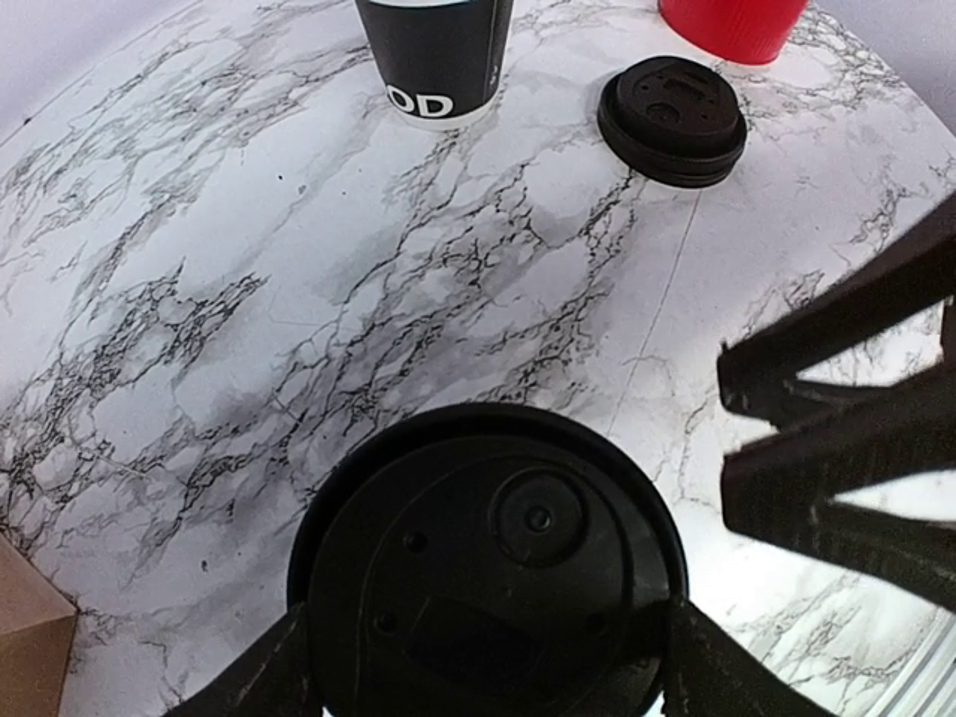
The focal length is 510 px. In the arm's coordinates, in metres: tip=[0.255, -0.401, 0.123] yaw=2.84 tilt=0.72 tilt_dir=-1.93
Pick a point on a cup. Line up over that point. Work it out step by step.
Cup: at (436, 48)
Going straight down, the gripper lands at: (491, 631)
Offset right in the image ~ -0.019 m
Offset up in the image ~ 0.221 m
Image right, in the arm's axes = (cos(yaw), sin(yaw)) = (cos(2.84), sin(2.84)) = (-0.955, 0.297)
Image up, in the arm's axes = (-sin(yaw), cos(yaw)) = (-0.297, -0.955)
Move = offset right * image right + offset up * image up = -0.019 * (-0.955, 0.297) + 0.221 * (-0.297, -0.955) = (-0.047, -0.217) m
Target = tip + move = (0.255, -0.401) + (-0.047, -0.217) = (0.208, -0.618) m
Distance to move = sqrt((-0.047)**2 + (-0.217)**2) = 0.222 m
Already lined up (within 0.02 m)? 0.222 >= 0.02, so no
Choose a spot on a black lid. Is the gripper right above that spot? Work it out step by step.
Black lid: at (672, 120)
Going straight down, the gripper lands at: (491, 631)
Offset right in the image ~ 0.106 m
Offset up in the image ~ 0.219 m
Image right, in the arm's axes = (cos(yaw), sin(yaw)) = (cos(2.84), sin(2.84)) = (-0.955, 0.297)
Image up, in the arm's axes = (-sin(yaw), cos(yaw)) = (-0.297, -0.955)
Move = offset right * image right + offset up * image up = 0.106 * (-0.955, 0.297) + 0.219 * (-0.297, -0.955) = (-0.166, -0.178) m
Target = tip + move = (0.255, -0.401) + (-0.166, -0.178) = (0.089, -0.579) m
Distance to move = sqrt((-0.166)**2 + (-0.178)**2) = 0.243 m
Lined up (within 0.02 m)? 0.243 >= 0.02, so no
